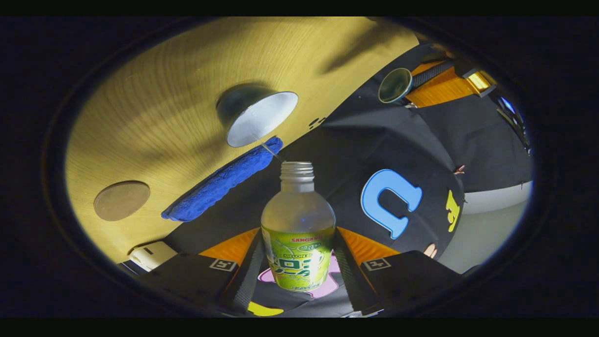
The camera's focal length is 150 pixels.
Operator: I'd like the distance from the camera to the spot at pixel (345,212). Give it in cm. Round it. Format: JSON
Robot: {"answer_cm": 45}
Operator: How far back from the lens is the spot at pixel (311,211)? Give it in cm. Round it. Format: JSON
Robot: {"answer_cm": 11}
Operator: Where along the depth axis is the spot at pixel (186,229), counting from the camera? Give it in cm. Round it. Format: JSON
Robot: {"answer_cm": 32}
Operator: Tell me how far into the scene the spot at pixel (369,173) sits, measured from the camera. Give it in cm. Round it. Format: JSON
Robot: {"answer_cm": 55}
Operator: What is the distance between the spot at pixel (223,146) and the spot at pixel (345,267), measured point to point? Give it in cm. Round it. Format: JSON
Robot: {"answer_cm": 24}
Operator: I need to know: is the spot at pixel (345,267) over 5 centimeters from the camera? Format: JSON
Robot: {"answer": true}
